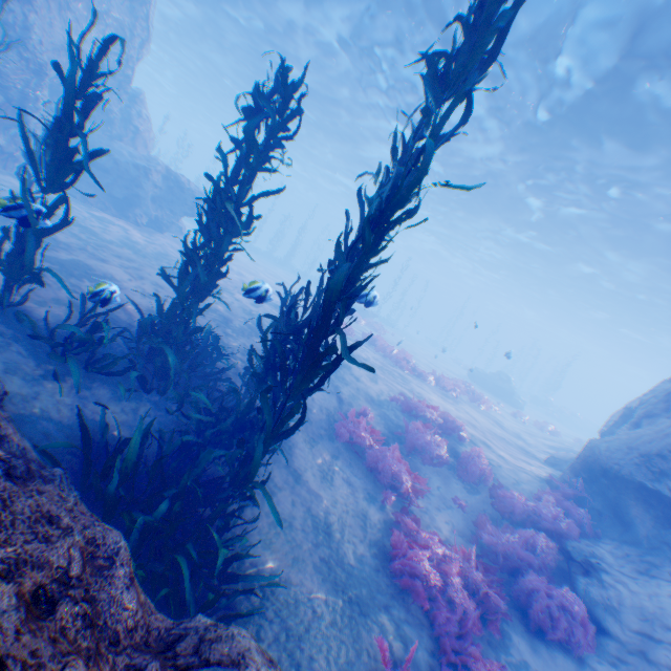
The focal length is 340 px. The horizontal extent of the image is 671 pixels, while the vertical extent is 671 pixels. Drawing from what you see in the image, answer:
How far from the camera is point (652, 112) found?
1171cm

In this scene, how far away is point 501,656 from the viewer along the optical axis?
18.1ft

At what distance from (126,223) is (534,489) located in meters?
18.4

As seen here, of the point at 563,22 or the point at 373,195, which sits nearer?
the point at 373,195

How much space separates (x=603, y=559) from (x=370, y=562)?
216 inches

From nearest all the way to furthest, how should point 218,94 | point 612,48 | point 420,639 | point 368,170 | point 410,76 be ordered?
point 420,639 → point 612,48 → point 410,76 → point 368,170 → point 218,94

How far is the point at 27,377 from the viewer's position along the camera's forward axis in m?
4.37

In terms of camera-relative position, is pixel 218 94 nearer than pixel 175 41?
No

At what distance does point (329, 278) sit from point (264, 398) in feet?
5.92

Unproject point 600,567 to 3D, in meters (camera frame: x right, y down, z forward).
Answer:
(5.59, 4.90, 7.09)

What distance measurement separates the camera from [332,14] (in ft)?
50.3

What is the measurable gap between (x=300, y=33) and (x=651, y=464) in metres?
23.7

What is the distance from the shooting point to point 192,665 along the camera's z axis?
2.40 meters

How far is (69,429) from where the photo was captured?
432 cm

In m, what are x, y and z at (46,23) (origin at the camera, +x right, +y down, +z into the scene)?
(-9.78, -10.56, 11.36)

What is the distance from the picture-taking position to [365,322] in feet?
82.2

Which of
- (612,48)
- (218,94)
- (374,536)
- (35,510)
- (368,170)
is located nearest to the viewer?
(35,510)

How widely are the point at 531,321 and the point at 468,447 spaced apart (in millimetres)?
65234

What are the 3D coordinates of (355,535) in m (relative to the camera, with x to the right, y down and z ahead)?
(0.38, 3.74, 6.29)

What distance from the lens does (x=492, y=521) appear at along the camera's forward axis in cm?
836

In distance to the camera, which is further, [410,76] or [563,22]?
[410,76]

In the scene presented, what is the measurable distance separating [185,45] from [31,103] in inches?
889

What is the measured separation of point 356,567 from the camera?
18.4 ft
